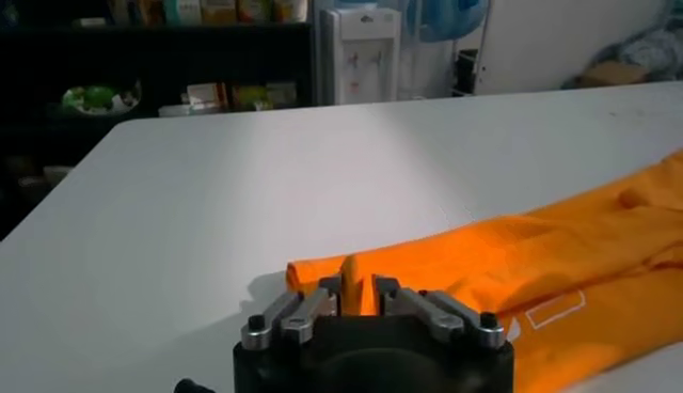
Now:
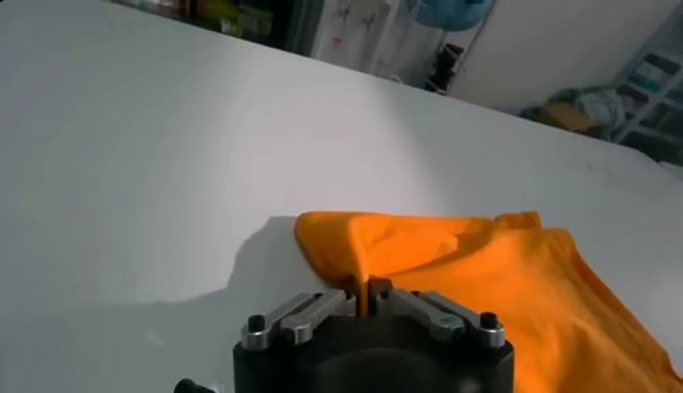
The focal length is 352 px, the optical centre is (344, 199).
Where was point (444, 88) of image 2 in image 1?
[471, 91]
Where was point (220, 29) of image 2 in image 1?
[254, 109]
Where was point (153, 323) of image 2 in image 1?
[223, 316]
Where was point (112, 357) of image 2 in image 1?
[200, 339]
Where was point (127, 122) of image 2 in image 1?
[188, 195]
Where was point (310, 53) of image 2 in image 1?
[334, 104]
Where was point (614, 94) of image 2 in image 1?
[662, 33]
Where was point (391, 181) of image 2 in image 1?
[399, 182]
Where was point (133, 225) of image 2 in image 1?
[202, 260]
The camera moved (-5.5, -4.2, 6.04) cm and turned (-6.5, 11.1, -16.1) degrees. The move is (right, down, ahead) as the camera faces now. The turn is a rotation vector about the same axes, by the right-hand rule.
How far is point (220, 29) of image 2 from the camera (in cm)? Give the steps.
In image 1: (254, 109)
Lens distortion: small
Without the rotation = (254, 109) rotated by (6.5, -11.1, 16.1) degrees = (211, 23)
Parallax in x = 211 - 220 = -9 px, too small to triangulate
Estimated depth ~ 141.9 cm
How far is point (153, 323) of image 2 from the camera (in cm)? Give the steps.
In image 1: (223, 316)
Lens distortion: small
Without the rotation = (223, 316) rotated by (6.5, -11.1, 16.1) degrees = (120, 232)
Parallax in y = 232 - 323 = -91 px
Pixels from centre = 232 - 199 = 33 px
Depth = (focal length * move down - pixels from centre * move ahead) / parallax = (352 * (-4.2) - 33 * 6.04) / (-91) = (-1478.4 - 199.32) / (-91) = -1677.72 / (-91) = 18.4 cm
